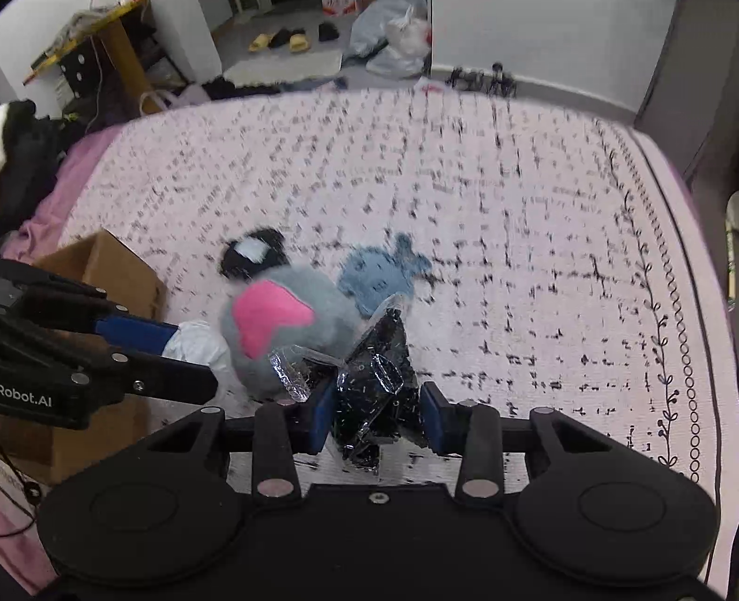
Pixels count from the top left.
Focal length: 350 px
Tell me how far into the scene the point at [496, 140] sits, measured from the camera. 0.351 metres.
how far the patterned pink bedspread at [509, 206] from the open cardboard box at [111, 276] 0.354 metres.
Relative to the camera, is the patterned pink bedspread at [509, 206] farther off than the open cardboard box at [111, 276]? Yes.
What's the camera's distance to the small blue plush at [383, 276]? 0.267 metres.
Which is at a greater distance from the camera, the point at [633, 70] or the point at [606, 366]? The point at [633, 70].
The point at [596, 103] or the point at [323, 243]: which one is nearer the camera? The point at [323, 243].
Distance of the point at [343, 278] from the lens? 0.280 metres.
